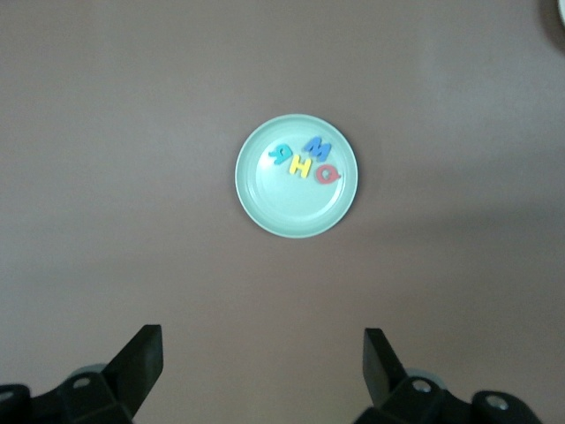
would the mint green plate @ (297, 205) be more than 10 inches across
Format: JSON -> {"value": false}
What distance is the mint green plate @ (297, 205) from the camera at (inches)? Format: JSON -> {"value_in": 23.0}
